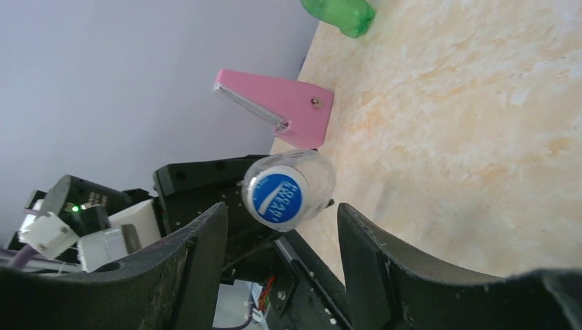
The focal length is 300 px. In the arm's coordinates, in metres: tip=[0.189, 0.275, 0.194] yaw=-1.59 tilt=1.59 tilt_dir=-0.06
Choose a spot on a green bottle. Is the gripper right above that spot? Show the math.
Green bottle: at (348, 14)
Where the gripper would land: (283, 208)
Gap right in the image: about 0.000 m
Gap up in the image: about 0.421 m
Image right, in the arm's axes = (cos(yaw), sin(yaw)) = (cos(-1.59), sin(-1.59)) = (-0.019, -1.000)
Image up, in the arm's axes = (-sin(yaw), cos(yaw)) = (1.000, -0.019)
Move = gap right * image right + gap up * image up = 0.000 * (-0.019, -1.000) + 0.421 * (1.000, -0.019) = (0.421, -0.008) m
Target = tip + move = (0.189, 0.275) + (0.421, -0.008) = (0.610, 0.267) m
Distance to move = sqrt(0.421^2 + (-0.008)^2) = 0.421 m
Lined up (within 0.02 m)? 0.421 >= 0.02, so no
